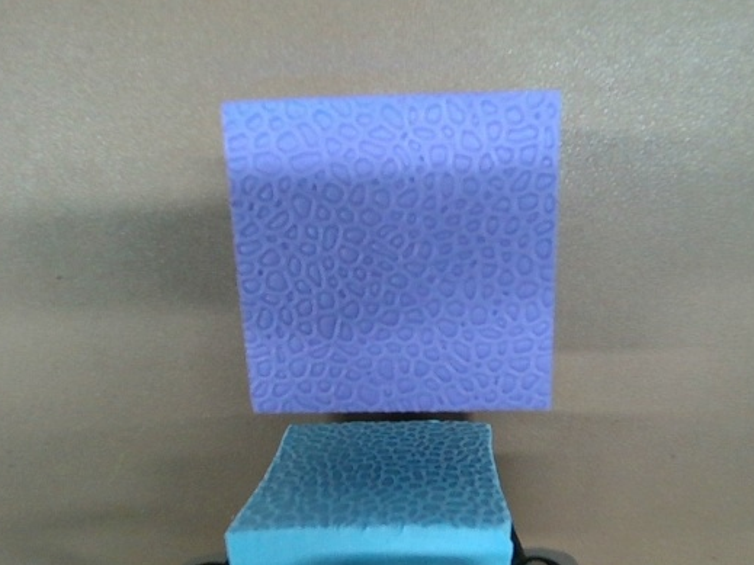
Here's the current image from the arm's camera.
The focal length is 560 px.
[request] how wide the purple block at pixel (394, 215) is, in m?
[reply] 0.059
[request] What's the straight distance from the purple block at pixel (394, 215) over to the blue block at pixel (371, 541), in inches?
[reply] 2.6
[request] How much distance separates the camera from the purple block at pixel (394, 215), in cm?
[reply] 10.3
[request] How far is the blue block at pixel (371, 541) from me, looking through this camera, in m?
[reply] 0.116
